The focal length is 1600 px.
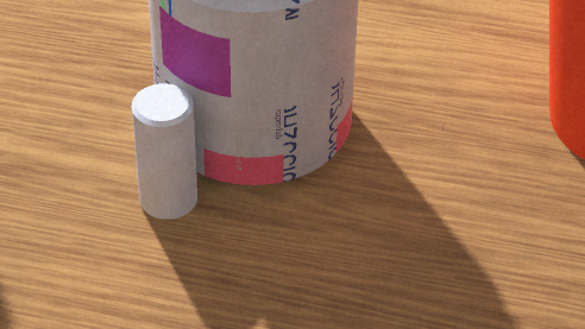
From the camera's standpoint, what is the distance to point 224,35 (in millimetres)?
504

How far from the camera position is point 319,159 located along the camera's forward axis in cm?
55.6

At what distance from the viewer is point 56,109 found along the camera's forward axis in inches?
23.06

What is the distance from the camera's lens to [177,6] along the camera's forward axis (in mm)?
505

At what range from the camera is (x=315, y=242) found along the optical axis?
0.543m

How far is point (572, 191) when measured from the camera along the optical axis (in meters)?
0.561

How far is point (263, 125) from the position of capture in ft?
1.745
